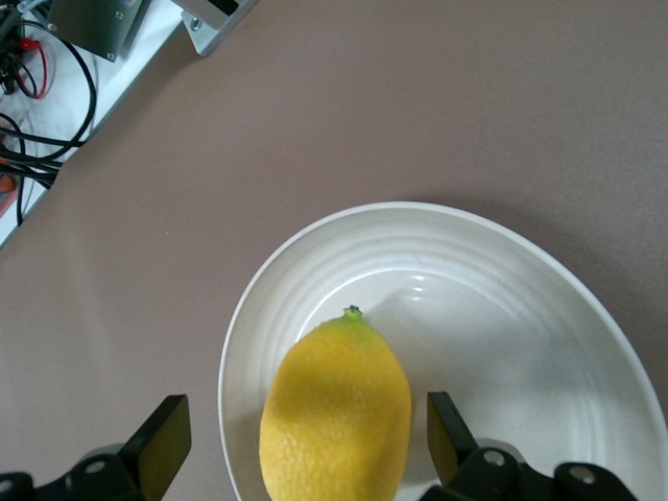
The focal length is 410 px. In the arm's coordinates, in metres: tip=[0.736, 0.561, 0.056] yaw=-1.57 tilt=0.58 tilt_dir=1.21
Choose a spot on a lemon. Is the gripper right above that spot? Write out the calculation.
Lemon: pixel (335, 427)
Where the gripper would land: (309, 399)
Offset right in the image ≈ 0.017 m
Offset up in the image ≈ -0.005 m
Image right, in the arm's axes = (cos(yaw), sin(yaw)) = (cos(-1.57), sin(-1.57)) = (0.001, -1.000)
Image up, in the arm's axes = (-sin(yaw), cos(yaw)) = (1.000, 0.001)
Move = offset right · image right + offset up · image up = 0.017 · (0.001, -1.000) + (-0.005) · (1.000, 0.001) = (-0.005, -0.017) m
Target = tip + move = (0.736, 0.561) + (-0.005, -0.017) = (0.731, 0.544) m
Length of the move = √((-0.005)² + (-0.017)²) = 0.018 m
Lined up (within 0.02 m)? 0.018 < 0.02, so yes
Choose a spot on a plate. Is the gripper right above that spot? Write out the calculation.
Plate: pixel (485, 320)
Where the gripper would land: (309, 399)
Offset right in the image ≈ 0.060 m
Offset up in the image ≈ 0.030 m
Image right, in the arm's axes = (cos(yaw), sin(yaw)) = (cos(-1.57), sin(-1.57)) = (0.001, -1.000)
Image up, in the arm's axes = (-sin(yaw), cos(yaw)) = (1.000, 0.001)
Move = offset right · image right + offset up · image up = 0.060 · (0.001, -1.000) + 0.030 · (1.000, 0.001) = (0.030, -0.060) m
Target = tip + move = (0.736, 0.561) + (0.030, -0.060) = (0.766, 0.501) m
Length of the move = √(0.030² + (-0.060)²) = 0.067 m
Lined up (within 0.02 m)? 0.067 ≥ 0.02, so no
